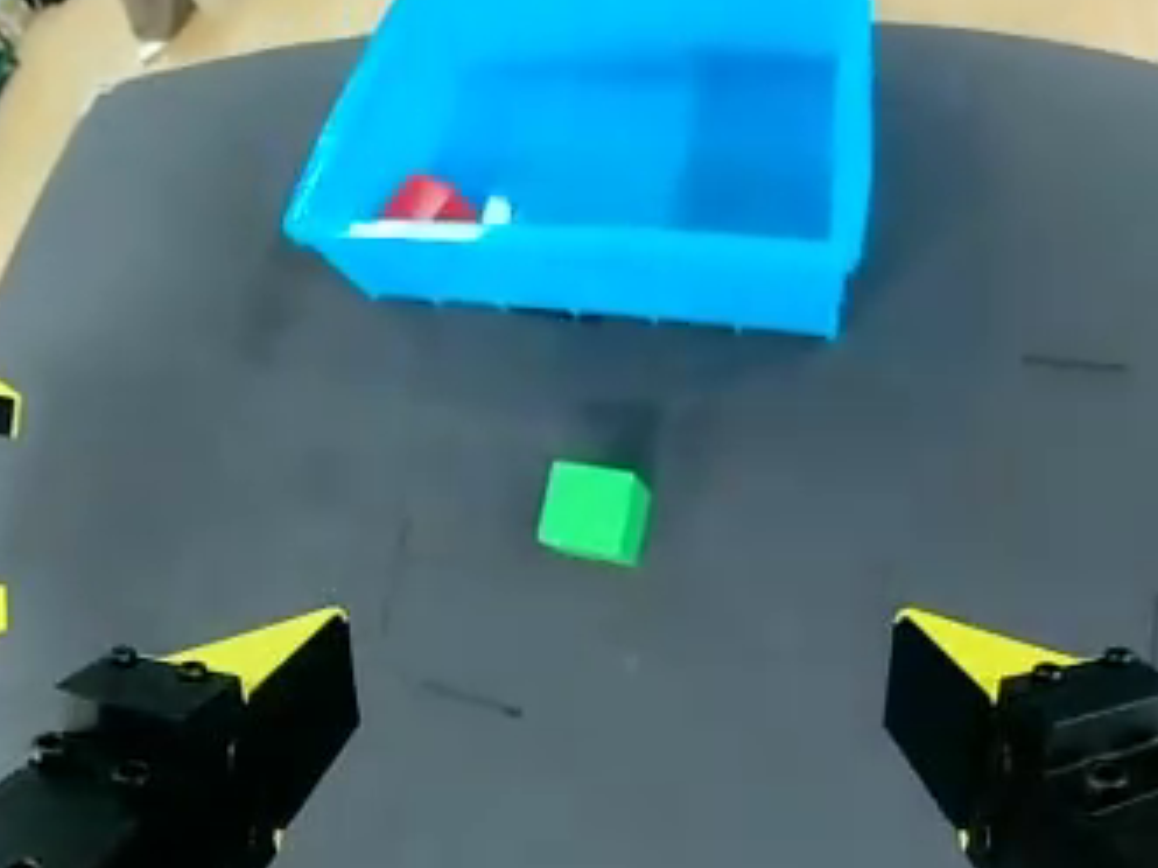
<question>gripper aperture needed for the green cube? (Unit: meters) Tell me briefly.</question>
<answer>Maybe 0.037 m.</answer>
